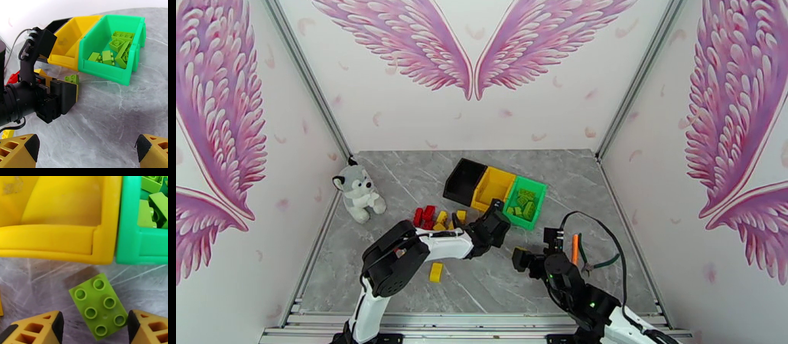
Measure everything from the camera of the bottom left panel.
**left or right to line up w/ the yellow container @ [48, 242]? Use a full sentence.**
Horizontally, the yellow container @ [48, 242] is offset from the gripper to the left.

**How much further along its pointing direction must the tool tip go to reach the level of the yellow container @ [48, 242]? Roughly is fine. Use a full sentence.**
Along the gripper's pointing direction, the yellow container @ [48, 242] lies ahead of the fingertips by 0.03 m.

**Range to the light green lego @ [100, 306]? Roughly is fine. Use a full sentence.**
From the viewpoint of this photo, the light green lego @ [100, 306] is 0.10 m away.

